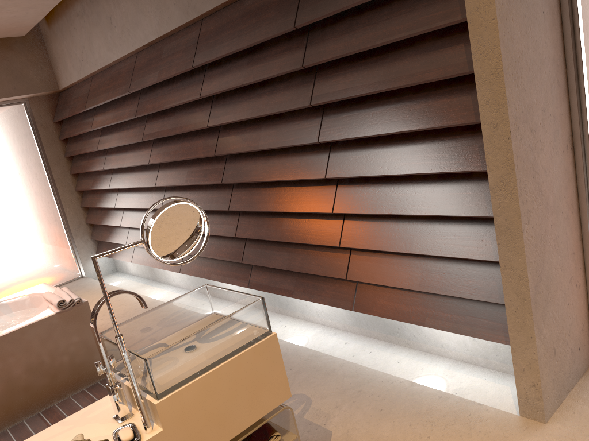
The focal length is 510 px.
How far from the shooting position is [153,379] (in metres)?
1.34

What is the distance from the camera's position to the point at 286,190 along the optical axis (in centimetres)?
301

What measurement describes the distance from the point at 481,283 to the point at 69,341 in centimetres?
230

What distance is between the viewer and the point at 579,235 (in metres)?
2.10

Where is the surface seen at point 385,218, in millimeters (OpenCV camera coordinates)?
(451, -10, 2540)

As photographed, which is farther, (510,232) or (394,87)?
(394,87)

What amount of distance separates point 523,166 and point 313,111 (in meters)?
1.22

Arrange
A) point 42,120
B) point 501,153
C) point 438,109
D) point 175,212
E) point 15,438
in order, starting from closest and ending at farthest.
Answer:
point 175,212 → point 501,153 → point 438,109 → point 15,438 → point 42,120

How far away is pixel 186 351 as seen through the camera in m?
1.40

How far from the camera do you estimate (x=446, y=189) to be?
7.23 ft

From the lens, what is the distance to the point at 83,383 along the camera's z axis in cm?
304

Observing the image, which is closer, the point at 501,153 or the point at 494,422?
the point at 501,153

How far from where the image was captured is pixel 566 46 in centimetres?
194

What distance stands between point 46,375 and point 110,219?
249 cm

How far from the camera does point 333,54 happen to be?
2.36 metres

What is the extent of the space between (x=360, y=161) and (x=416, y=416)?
46.3 inches

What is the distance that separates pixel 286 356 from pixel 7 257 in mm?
3738

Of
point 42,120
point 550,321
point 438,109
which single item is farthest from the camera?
point 42,120

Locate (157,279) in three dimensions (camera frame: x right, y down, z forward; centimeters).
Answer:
(-139, 60, 515)

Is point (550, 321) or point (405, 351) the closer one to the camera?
point (550, 321)

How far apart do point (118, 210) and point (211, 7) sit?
8.74 feet

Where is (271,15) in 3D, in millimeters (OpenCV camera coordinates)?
(-121, -1072, 2659)

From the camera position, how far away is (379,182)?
249cm
